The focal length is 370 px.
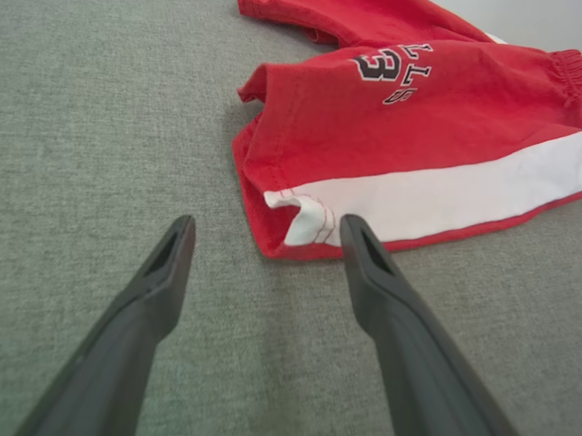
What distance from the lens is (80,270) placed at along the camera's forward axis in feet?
0.352

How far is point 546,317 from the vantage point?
0.170 metres

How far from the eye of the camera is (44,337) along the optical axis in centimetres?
9.5

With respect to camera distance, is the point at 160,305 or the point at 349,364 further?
the point at 349,364

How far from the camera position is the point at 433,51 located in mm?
175

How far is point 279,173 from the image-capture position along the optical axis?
14.3 cm

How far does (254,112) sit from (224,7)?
12.0cm

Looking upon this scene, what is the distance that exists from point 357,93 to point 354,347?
0.098 metres

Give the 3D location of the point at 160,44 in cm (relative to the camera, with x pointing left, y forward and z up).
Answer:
(7.0, 18.5, 9.4)

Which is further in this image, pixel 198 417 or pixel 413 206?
pixel 413 206

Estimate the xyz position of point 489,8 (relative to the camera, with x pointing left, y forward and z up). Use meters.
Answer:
(-0.344, 0.621, 0.362)

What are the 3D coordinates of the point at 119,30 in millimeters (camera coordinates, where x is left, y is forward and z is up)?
(92, 181, 100)

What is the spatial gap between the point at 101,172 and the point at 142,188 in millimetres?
16

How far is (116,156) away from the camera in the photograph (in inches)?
5.21

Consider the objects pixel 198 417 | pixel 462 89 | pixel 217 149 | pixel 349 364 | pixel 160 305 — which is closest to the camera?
pixel 160 305

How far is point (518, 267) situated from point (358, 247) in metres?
0.128

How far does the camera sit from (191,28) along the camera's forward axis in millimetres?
206

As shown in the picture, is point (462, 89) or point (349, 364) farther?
point (462, 89)

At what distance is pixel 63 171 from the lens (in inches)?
4.78

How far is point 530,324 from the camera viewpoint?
165mm

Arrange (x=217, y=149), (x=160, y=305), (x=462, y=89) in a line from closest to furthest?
(x=160, y=305), (x=217, y=149), (x=462, y=89)

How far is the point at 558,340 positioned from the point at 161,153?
0.608ft

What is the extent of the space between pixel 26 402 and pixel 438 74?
8.17 inches
